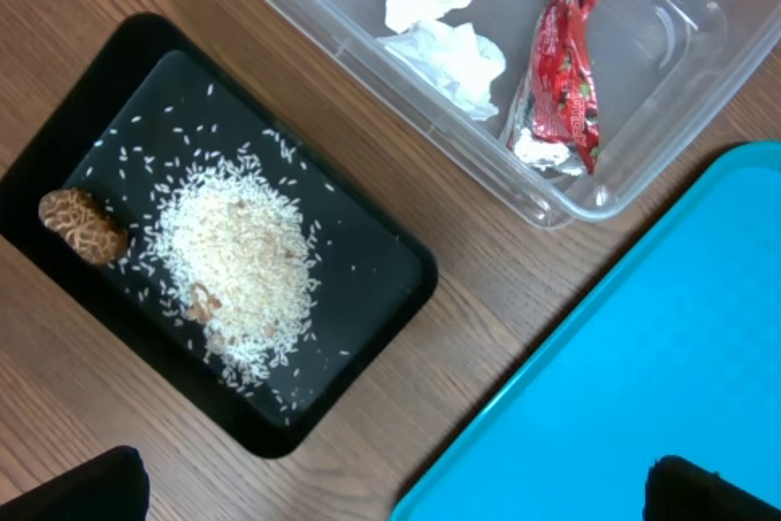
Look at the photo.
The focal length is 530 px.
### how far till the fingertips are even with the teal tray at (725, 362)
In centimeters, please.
Close to 24.6 centimeters.

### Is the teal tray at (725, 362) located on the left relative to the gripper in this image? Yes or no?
No.

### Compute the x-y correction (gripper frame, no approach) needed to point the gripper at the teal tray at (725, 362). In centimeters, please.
Move the gripper 23.6 centimeters to the right and 13.9 centimeters down.

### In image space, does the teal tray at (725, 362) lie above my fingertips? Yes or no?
Yes.

